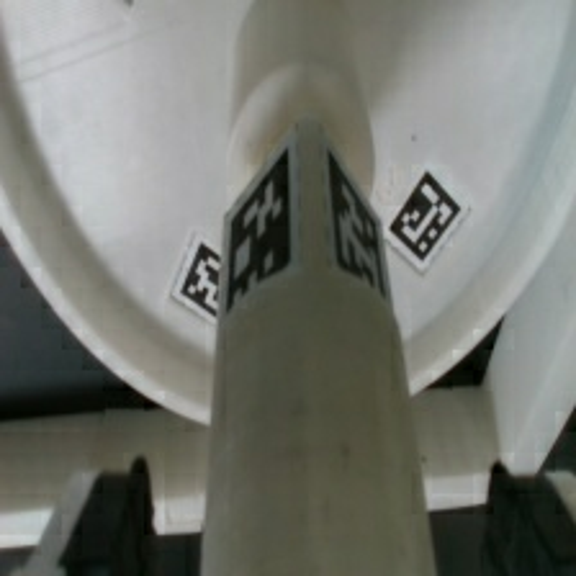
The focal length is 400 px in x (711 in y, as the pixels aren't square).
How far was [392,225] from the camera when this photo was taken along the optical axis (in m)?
0.16

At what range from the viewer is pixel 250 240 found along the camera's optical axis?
0.304 feet

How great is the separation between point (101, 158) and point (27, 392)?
0.10 m

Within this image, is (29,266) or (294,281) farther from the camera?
(29,266)

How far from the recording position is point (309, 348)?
0.236 feet

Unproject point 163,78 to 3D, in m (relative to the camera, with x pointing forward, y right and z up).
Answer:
(0.130, -0.041, 0.037)

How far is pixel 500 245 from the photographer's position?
16.8cm

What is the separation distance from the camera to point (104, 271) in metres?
0.16

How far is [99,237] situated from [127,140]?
31 mm

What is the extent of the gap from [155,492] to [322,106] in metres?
0.14

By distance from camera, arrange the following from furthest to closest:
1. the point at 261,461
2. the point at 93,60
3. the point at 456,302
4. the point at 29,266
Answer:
the point at 456,302, the point at 29,266, the point at 93,60, the point at 261,461

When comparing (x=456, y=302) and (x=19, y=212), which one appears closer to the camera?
(x=19, y=212)

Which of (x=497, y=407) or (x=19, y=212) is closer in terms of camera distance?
(x=19, y=212)

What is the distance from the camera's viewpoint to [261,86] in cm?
10.6

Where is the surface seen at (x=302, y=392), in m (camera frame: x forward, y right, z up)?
(0.068, 0.002, -0.010)

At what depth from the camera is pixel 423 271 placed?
17.7 cm

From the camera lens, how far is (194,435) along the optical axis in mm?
201

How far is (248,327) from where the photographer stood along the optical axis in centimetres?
7.9

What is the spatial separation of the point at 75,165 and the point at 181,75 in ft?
0.14

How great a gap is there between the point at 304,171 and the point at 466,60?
0.07 meters

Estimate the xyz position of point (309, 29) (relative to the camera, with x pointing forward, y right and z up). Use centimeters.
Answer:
(11.1, 0.5, 3.9)

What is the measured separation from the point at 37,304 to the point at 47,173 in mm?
49

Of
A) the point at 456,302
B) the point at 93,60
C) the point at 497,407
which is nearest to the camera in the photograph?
the point at 93,60
